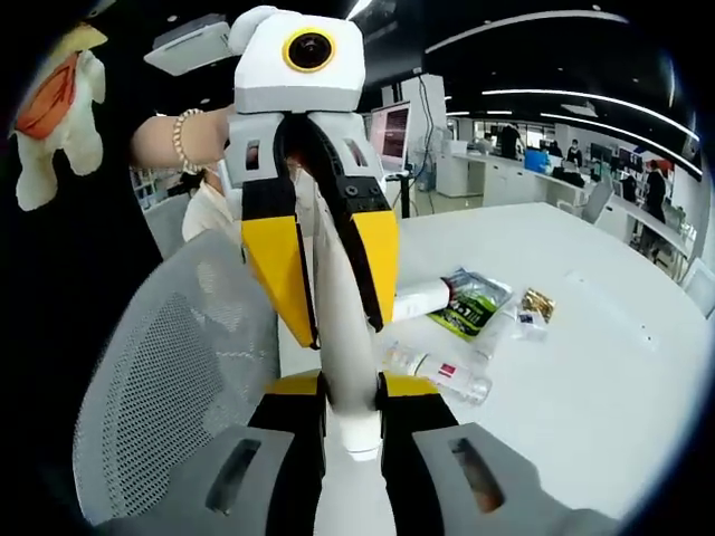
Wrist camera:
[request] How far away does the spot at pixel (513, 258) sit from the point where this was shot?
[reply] Approximately 44.6 cm.
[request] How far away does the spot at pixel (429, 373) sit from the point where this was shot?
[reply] Approximately 22.1 cm.
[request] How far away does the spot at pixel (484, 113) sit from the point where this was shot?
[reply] Approximately 414.8 cm.
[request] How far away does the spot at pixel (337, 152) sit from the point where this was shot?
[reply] Approximately 11.4 cm.
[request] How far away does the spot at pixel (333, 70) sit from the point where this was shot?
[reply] Approximately 9.5 cm.
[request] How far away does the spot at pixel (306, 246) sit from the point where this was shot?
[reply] Approximately 59.2 cm.
